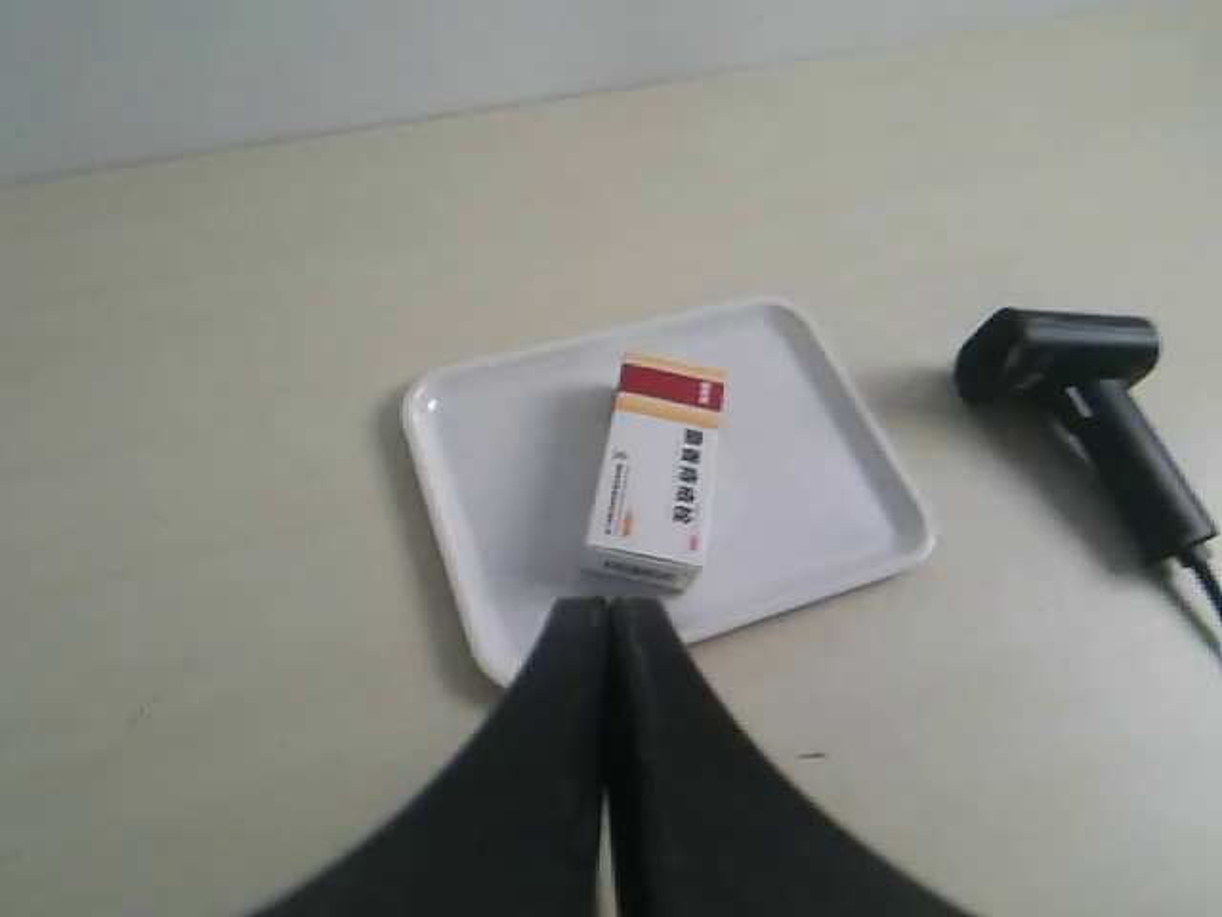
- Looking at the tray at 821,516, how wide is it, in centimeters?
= 26.0
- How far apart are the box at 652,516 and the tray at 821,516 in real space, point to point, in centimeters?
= 10.8
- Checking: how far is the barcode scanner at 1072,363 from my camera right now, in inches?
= 21.2
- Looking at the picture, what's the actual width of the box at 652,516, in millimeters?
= 57
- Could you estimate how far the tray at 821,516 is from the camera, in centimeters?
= 51.6
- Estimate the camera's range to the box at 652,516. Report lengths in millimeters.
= 467
